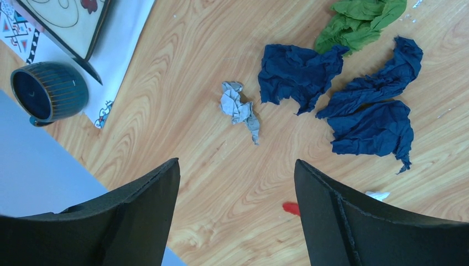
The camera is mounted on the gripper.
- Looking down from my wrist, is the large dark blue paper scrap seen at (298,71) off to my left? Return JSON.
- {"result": false}
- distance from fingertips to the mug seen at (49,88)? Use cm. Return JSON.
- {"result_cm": 32.1}
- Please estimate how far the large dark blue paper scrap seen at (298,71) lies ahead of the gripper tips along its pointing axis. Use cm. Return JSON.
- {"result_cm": 12.2}
